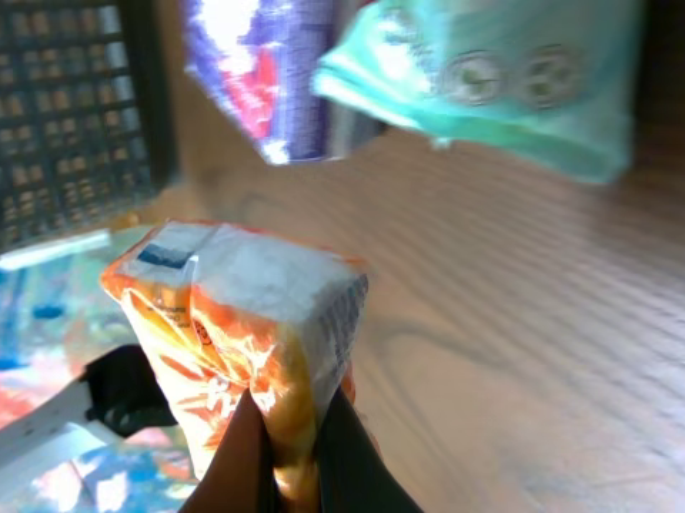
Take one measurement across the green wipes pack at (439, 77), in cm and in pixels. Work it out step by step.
Actual size ≈ 7.9 cm
Endpoints: (319, 68), (632, 92)
Size in pixels = √((632 - 319)² + (92 - 68)²) = 314 px
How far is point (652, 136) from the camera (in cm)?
10.8
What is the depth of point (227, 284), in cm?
8.8
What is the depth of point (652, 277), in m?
0.117
